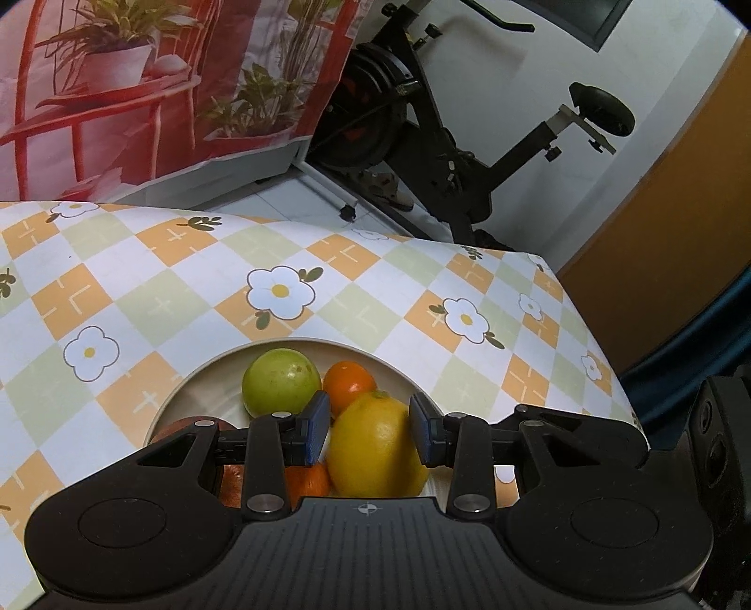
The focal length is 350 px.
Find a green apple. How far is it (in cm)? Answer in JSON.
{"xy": [282, 380], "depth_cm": 17.9}
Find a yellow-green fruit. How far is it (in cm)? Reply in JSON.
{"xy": [371, 458], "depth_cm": 14.2}
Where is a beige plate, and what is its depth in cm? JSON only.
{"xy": [212, 392], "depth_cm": 18.7}
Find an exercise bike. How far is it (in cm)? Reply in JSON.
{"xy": [364, 130], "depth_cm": 108.5}
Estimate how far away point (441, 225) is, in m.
1.341
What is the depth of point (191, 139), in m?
0.698
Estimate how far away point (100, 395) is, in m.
0.168
